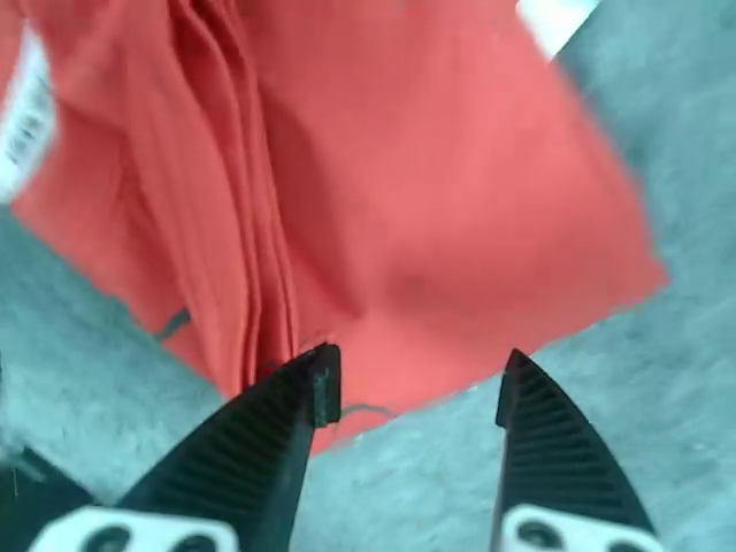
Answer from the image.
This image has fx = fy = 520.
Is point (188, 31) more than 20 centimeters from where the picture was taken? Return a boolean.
false
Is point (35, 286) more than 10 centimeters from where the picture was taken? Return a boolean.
true
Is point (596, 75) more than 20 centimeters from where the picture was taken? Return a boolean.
false
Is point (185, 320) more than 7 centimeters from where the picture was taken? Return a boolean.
true
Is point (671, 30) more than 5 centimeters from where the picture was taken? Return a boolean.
true
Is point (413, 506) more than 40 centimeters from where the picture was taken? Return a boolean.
false
